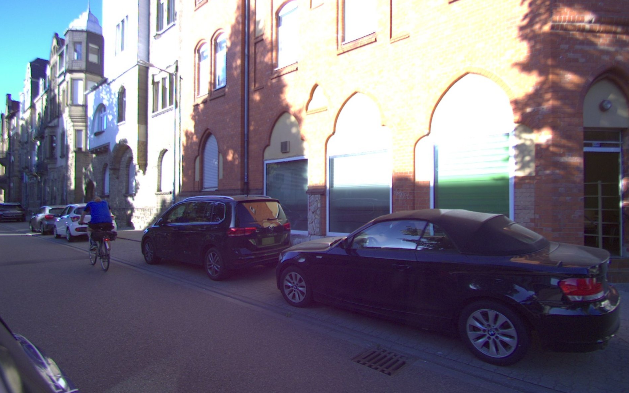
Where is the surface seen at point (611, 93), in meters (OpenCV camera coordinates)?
(5.54, -1.87, 6.33)

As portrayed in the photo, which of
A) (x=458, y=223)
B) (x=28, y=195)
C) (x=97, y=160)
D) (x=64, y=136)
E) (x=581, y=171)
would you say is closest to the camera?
(x=458, y=223)

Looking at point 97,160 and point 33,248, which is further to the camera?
point 97,160

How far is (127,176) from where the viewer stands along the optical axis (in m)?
19.2

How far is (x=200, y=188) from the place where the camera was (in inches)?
526

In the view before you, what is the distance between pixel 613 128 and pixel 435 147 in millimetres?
3223

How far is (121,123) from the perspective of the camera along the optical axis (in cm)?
1881

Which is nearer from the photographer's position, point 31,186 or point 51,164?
point 51,164

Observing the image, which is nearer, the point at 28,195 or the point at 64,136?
the point at 64,136

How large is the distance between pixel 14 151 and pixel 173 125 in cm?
4701

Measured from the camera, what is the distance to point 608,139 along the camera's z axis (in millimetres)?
6421

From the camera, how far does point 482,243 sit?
338 cm

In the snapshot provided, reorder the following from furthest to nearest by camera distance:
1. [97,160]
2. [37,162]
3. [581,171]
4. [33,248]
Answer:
[37,162] → [97,160] → [33,248] → [581,171]

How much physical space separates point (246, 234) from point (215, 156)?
7408 millimetres

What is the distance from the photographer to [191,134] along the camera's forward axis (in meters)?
13.7

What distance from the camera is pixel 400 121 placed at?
311 inches

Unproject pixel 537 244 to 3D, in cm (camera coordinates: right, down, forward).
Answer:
(215, 45, 324)

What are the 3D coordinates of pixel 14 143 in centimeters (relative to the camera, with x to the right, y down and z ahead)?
(-4213, -728, 4593)

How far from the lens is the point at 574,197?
5.97m

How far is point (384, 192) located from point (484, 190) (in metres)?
9.36

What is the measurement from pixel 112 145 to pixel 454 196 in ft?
63.1

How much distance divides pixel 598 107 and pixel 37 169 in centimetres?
4304

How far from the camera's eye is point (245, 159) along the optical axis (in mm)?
11524
